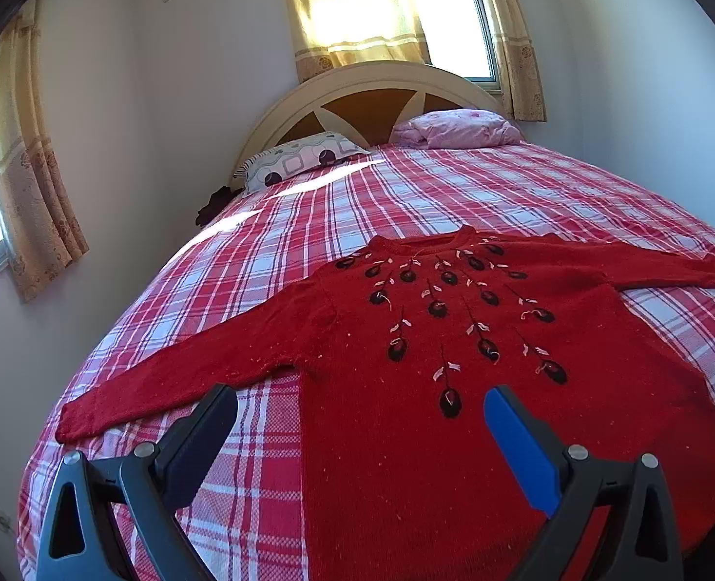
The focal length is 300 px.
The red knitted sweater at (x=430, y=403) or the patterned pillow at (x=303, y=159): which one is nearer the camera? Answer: red knitted sweater
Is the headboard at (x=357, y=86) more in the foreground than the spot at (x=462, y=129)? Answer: no
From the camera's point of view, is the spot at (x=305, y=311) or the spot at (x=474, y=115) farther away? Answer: spot at (x=474, y=115)
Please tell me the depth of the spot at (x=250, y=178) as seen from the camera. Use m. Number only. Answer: 1.25
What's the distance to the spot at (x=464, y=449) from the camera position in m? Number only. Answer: 0.18
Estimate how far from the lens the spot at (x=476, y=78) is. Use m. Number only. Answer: 1.52
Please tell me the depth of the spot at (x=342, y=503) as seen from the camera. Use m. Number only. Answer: 0.17
